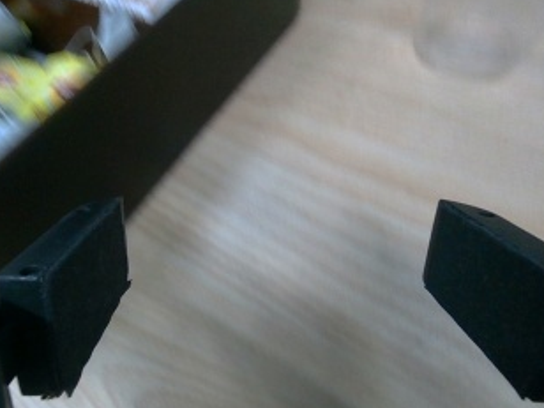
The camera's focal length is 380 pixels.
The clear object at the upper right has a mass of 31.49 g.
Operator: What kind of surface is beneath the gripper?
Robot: It is a light-coloured surface with a wood-grain look.
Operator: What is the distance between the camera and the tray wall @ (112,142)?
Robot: 119 millimeters
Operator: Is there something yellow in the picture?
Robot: Yes, there is.
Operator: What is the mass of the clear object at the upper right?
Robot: The clear object has a mass of 31.49 g.
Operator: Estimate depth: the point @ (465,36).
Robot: 202 millimeters
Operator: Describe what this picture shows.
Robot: Two dark gripper fingers are over a pale wood-grain surface, with a dark-sided container holding blurry, colourful items at the upper left and a clear, round object at the upper right.
